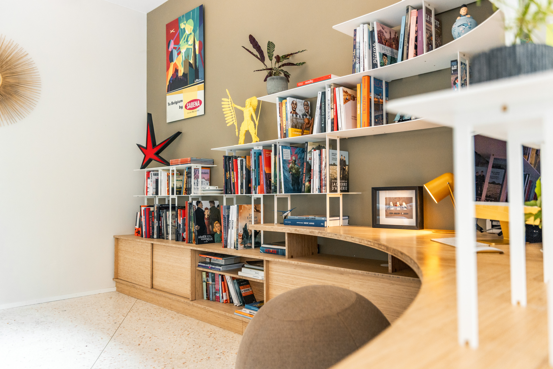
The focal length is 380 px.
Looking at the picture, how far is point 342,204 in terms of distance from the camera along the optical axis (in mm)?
2551

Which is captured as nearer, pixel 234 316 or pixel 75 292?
pixel 234 316

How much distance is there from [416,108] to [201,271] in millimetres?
2788

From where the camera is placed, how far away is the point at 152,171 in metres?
3.96

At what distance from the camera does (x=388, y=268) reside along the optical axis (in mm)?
1885

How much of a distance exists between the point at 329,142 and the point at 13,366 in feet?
7.62

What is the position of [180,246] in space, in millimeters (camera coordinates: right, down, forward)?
(-780, 504, 3059)

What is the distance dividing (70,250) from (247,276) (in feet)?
7.12

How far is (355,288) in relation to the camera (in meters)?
1.90

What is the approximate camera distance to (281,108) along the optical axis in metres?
2.58

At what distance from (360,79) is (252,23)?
141 centimetres

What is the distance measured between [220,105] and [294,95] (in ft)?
3.65

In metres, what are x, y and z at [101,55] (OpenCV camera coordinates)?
(-1.87, -1.38, 4.03)

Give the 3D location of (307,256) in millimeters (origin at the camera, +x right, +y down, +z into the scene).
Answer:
(194, 458, 2389)

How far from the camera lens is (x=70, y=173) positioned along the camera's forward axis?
3.76 metres

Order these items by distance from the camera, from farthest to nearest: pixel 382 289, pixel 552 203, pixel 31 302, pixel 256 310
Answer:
pixel 31 302, pixel 256 310, pixel 382 289, pixel 552 203

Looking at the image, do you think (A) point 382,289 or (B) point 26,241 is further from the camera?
(B) point 26,241

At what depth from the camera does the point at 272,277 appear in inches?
92.0

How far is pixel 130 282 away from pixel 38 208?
3.64 ft

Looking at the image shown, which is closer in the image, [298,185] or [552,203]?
[552,203]

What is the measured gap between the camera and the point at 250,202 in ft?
10.7

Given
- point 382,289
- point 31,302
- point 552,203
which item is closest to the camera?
point 552,203

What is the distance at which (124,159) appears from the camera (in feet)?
13.6
